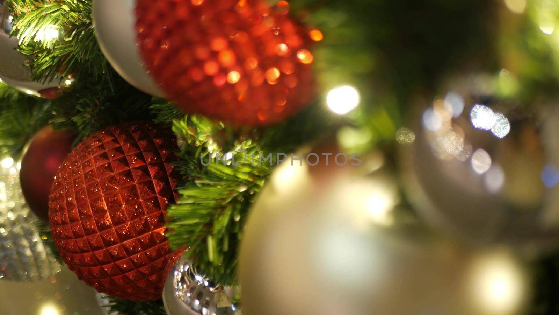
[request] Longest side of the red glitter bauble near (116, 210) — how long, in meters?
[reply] It measures roughly 0.080 meters.
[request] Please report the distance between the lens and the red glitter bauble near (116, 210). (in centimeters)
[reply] Roughly 28.2 centimeters from the viewpoint.
